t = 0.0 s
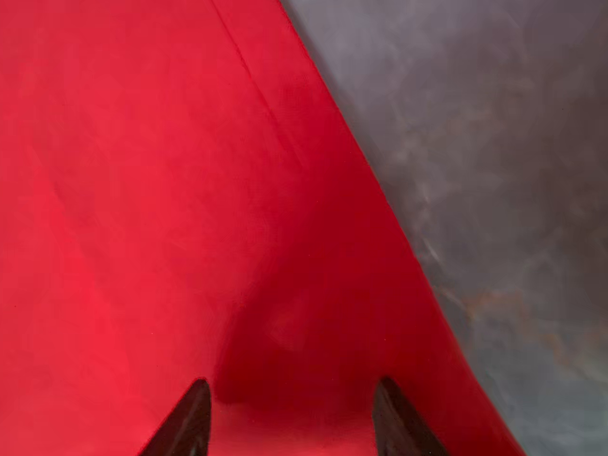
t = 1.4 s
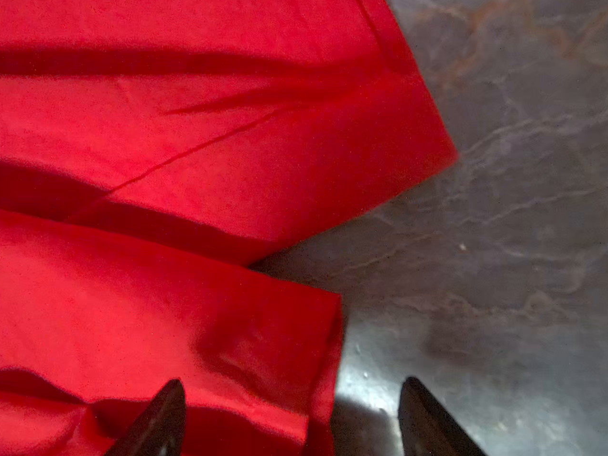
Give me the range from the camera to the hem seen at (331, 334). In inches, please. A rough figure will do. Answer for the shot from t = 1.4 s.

Estimated at 5 inches.

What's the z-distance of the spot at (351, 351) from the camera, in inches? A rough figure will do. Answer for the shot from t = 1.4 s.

Approximately 5 inches.

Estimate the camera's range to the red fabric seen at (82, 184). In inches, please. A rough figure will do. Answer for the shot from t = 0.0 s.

Roughly 4 inches from the viewpoint.

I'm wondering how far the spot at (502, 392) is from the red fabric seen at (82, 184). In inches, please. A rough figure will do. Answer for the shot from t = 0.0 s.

~6 inches

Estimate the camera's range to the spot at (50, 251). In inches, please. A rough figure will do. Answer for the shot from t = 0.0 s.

Maybe 4 inches.

